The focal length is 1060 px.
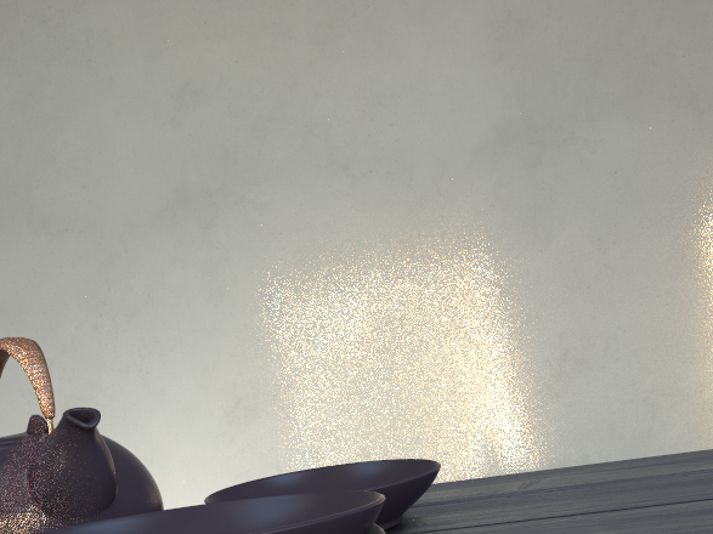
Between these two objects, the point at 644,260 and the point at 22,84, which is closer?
the point at 644,260

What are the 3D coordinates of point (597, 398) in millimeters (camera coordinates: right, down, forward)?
(898, 500, 4060)

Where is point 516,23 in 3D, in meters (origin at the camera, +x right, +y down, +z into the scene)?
(0.61, -0.91, 4.17)

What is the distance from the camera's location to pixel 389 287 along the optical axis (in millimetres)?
4192

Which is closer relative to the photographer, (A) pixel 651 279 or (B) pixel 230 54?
(A) pixel 651 279

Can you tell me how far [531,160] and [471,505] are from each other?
3.21 m

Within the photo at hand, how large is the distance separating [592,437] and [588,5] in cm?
162

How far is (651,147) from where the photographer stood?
4076mm

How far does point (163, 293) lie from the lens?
432 centimetres

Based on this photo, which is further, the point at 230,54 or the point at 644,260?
the point at 230,54

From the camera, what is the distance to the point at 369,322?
420cm

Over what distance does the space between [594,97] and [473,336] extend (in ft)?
3.29

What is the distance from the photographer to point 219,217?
4.30 m

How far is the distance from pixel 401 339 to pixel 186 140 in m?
1.18

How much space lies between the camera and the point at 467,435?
13.5 ft

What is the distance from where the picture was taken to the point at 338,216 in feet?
13.9

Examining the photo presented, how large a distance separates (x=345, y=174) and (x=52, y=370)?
1.48 m

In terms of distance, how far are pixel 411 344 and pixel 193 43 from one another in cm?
149

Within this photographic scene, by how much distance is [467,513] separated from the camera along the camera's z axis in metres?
1.00

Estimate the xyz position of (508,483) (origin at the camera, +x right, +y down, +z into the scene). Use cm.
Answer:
(16, 23, 114)

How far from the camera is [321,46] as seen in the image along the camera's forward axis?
4.27 m
